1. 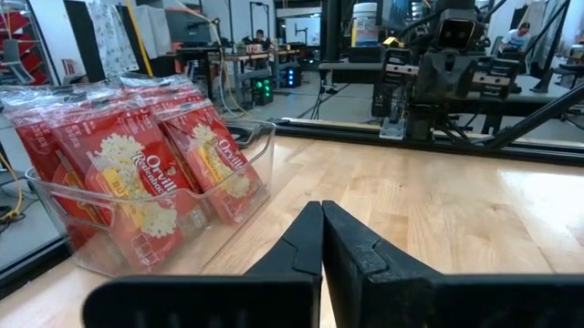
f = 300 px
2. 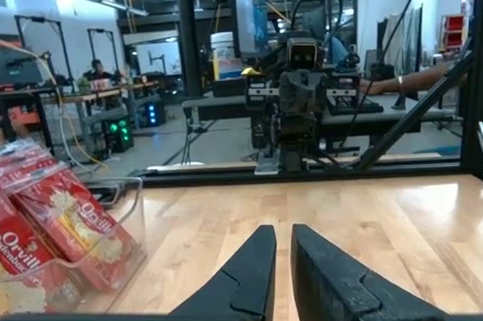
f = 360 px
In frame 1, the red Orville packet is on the left.
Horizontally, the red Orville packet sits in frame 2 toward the left.
